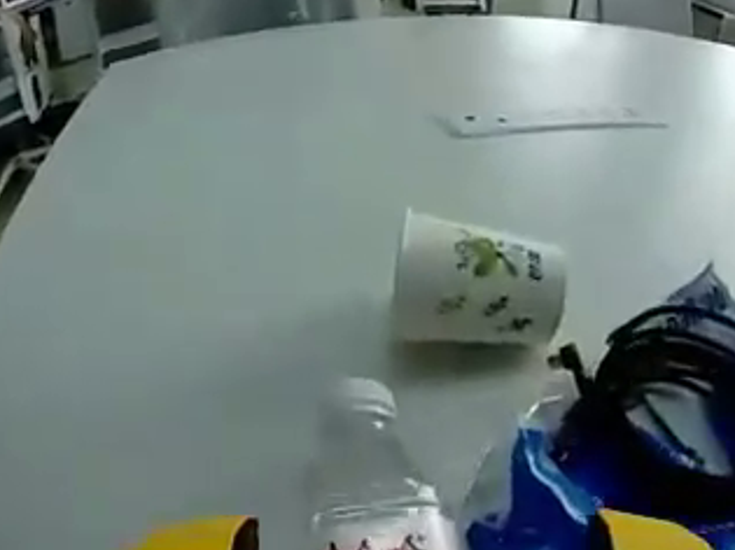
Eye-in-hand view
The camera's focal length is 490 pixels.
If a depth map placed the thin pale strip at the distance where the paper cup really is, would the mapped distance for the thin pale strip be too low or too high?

too low

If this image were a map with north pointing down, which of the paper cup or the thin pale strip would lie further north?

the paper cup

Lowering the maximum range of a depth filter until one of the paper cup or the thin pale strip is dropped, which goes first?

the thin pale strip

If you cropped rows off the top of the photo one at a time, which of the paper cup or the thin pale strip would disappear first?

the thin pale strip

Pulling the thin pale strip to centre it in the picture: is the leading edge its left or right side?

left

